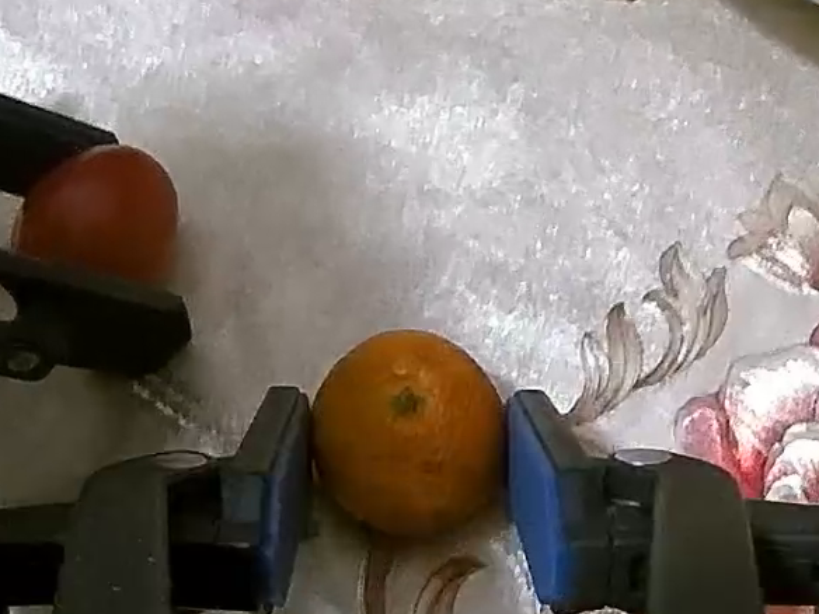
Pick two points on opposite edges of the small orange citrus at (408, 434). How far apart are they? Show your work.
Real size ≈ 3.0 cm
Opposite edges: (404, 329), (413, 544)
Size in pixels = √((413 − 404)² + (544 − 329)²) = 215 px
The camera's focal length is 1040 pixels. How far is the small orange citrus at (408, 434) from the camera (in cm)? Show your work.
Distance from the camera = focal length × real size ÷ size in pixels = 1040 × 3.0 ÷ 215 = 14.5 cm
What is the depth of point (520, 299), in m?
0.19
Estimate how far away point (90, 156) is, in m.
0.18
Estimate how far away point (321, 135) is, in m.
0.21
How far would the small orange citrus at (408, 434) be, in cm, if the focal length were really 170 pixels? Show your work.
Distance from the camera = focal length × real size ÷ size in pixels = 170 × 3.0 ÷ 215 = 2.4 cm
